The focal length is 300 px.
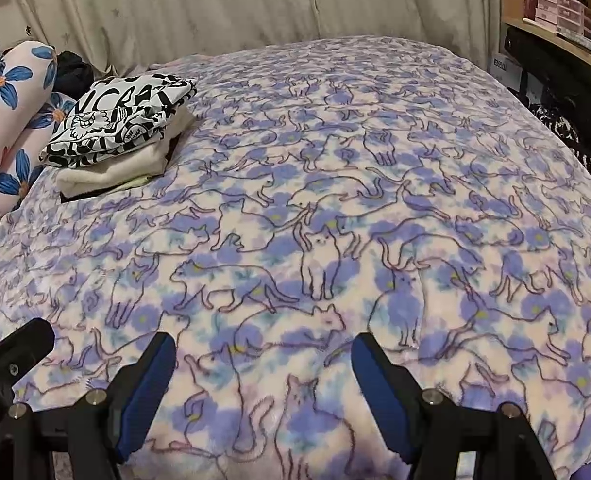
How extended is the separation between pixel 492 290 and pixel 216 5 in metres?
1.484

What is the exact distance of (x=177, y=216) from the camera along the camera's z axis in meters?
0.422

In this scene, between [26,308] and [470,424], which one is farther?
[26,308]

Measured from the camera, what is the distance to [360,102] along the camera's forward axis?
61.7cm

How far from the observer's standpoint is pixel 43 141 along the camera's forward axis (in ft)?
2.147

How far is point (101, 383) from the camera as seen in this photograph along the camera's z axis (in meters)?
0.231

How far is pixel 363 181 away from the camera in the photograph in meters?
0.435

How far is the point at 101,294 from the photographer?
331 mm

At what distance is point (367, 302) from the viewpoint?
29.5 centimetres

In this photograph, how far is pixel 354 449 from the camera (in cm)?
18.2

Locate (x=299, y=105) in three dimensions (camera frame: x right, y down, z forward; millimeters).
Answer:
(16, -305, 625)

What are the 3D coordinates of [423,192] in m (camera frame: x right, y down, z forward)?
(0.190, -0.071, 0.411)

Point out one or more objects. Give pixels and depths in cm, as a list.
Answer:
- cat-print blanket (360,224): 37.6 cm

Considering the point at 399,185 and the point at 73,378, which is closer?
the point at 73,378

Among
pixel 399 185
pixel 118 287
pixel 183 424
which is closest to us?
pixel 183 424

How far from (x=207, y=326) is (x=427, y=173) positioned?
39.4cm

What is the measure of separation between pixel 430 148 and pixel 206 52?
1.264m

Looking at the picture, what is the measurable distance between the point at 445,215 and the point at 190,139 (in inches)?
20.35
